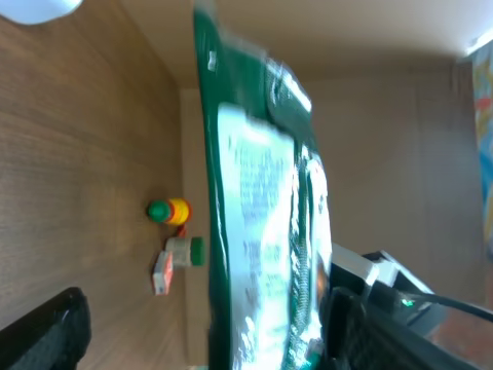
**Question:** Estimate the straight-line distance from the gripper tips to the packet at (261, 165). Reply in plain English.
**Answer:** Straight-line range from the fingertips to the packet at (261, 165): 42 mm.

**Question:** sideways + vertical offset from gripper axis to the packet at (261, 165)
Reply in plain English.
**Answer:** In the gripper frame, pointing the fingers straight at the packet at (261, 165) calls for a shift of 14 mm right and 38 mm up.

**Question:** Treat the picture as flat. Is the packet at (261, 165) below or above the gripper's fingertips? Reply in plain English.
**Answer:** The packet at (261, 165) appears above the gripper's fingertips in the picture.

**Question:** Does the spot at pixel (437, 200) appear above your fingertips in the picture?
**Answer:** Yes.

